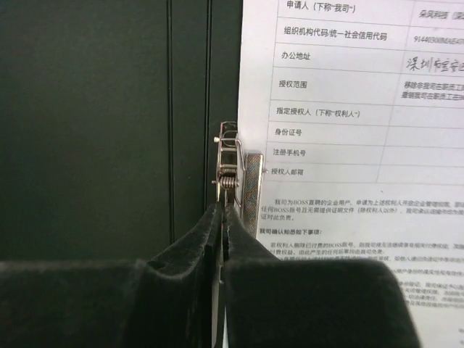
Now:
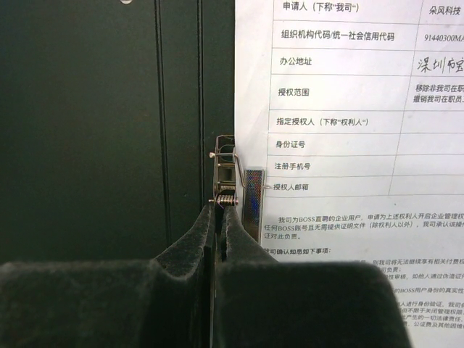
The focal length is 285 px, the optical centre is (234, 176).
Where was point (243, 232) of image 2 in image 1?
on the gripper
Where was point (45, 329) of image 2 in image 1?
on the gripper
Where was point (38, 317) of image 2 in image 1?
on the gripper
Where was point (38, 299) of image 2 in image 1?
on the gripper
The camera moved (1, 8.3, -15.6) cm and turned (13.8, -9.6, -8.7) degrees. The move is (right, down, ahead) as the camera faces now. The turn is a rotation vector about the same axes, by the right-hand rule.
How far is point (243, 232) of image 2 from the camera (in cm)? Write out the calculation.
Match in image 1: it moves with the camera, so can't triangulate
Estimated depth ≈ 10.4 cm
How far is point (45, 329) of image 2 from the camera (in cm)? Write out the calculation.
Match in image 1: it moves with the camera, so can't triangulate
Estimated depth ≈ 2.9 cm
